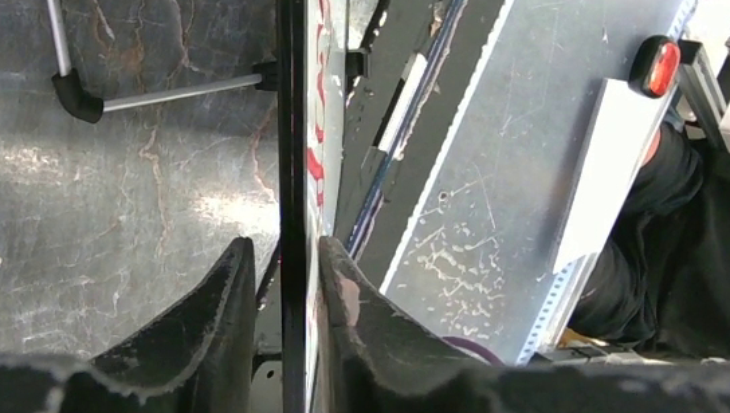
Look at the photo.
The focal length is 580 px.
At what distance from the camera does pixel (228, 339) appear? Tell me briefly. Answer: Estimated at 4.0 inches.
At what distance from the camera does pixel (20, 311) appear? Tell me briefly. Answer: Estimated at 9.8 inches.
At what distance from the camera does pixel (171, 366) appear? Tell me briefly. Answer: Estimated at 2.8 inches.
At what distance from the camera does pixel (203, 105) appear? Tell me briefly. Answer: Estimated at 11.1 inches.
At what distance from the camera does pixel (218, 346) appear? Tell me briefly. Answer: Estimated at 3.5 inches.
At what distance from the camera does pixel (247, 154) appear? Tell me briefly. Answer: Estimated at 12.4 inches.
